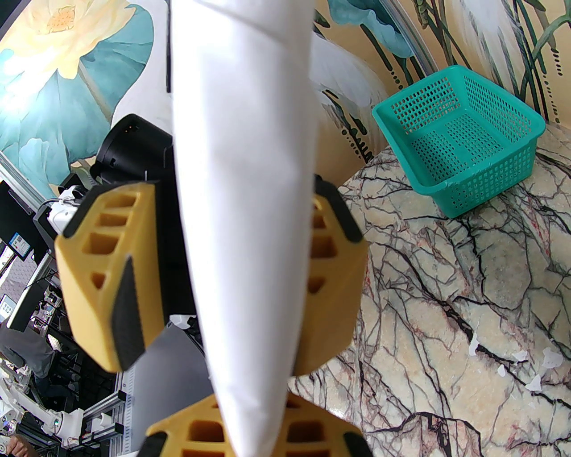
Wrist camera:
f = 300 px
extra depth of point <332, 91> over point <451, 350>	13.9 inches
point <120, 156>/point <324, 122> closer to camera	point <120, 156>
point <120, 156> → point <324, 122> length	23.1 inches
